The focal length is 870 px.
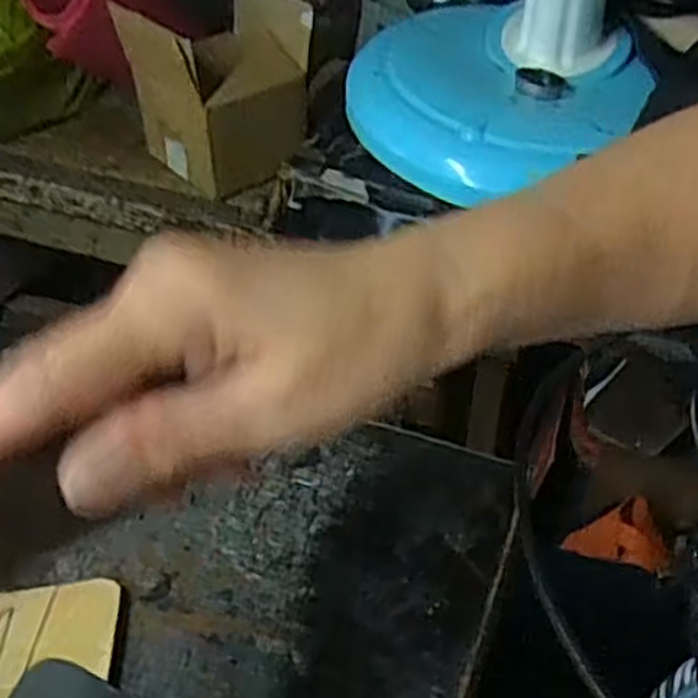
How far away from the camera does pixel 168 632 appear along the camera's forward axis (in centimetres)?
31.9

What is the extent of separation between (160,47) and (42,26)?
0.683 feet

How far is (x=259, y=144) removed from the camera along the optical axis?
957 millimetres

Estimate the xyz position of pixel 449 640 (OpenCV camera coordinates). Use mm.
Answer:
(37, 107, 308)

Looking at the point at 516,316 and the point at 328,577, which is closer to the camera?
the point at 516,316

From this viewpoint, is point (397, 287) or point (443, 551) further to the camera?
point (443, 551)

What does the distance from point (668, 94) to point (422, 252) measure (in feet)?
1.674

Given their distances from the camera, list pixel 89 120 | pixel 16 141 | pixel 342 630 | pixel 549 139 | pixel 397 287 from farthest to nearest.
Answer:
pixel 89 120 → pixel 16 141 → pixel 549 139 → pixel 342 630 → pixel 397 287

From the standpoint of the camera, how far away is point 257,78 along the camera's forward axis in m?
1.051

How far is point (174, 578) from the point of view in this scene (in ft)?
1.102

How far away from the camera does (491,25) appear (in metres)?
0.818

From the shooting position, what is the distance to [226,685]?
30.1cm

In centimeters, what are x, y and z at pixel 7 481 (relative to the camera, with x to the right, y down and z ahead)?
(-8.1, 3.3, 21.8)

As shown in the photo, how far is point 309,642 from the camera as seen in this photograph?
0.311 metres

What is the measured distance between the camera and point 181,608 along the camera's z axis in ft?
1.070

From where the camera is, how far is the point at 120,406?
0.223m

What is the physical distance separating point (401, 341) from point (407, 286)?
16 millimetres

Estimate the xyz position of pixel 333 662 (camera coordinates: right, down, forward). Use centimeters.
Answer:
(-0.5, 11.3, 30.5)

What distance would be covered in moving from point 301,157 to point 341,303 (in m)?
0.506

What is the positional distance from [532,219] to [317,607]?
160 mm

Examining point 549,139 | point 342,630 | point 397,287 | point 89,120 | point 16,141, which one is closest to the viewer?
point 397,287

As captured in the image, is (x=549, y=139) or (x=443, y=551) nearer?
(x=443, y=551)

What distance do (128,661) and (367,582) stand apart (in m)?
0.090
